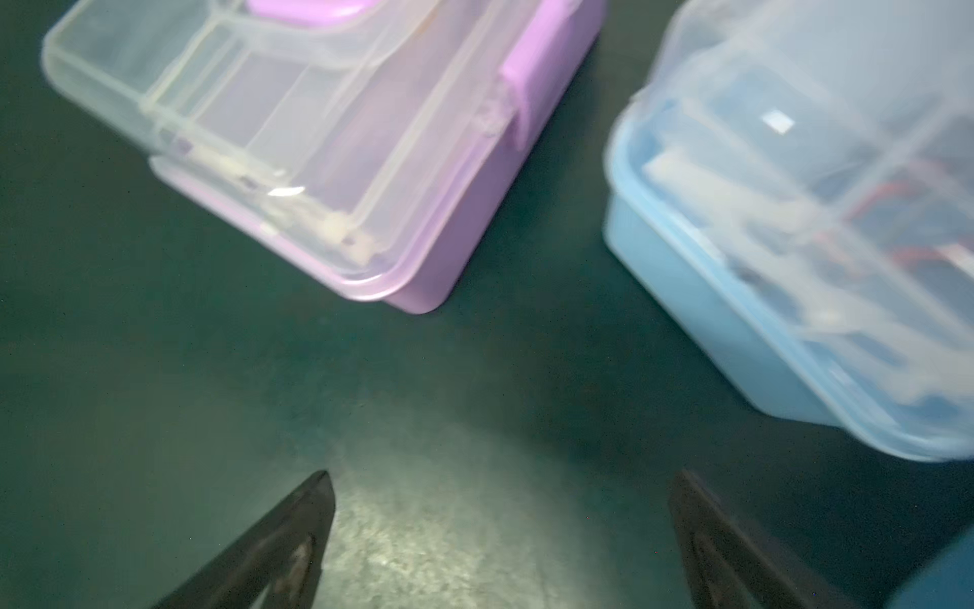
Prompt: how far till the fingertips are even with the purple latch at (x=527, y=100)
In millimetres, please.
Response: Roughly 127 millimetres.

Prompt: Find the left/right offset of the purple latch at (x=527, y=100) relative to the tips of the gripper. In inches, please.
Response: Right 0.7 inches.

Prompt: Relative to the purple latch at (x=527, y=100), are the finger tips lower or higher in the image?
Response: Lower.

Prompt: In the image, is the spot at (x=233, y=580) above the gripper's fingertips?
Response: No.

